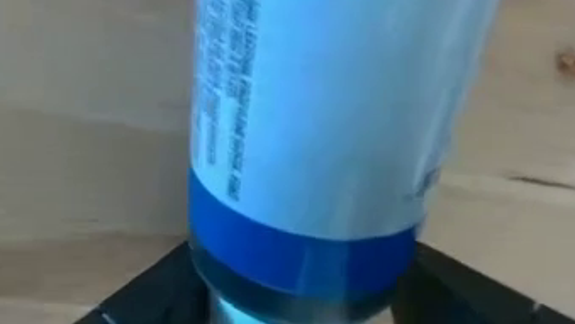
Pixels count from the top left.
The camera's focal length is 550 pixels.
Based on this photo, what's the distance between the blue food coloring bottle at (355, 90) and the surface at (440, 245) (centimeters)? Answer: I get 6.2 cm.
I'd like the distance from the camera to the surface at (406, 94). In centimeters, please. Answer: About 6.6 cm.
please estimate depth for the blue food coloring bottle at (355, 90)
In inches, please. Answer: 2.5 in from the camera.
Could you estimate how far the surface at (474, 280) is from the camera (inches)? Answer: Its depth is about 3.4 in.
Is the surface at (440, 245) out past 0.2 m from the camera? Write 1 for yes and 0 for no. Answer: 0
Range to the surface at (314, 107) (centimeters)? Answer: Roughly 6.6 cm.
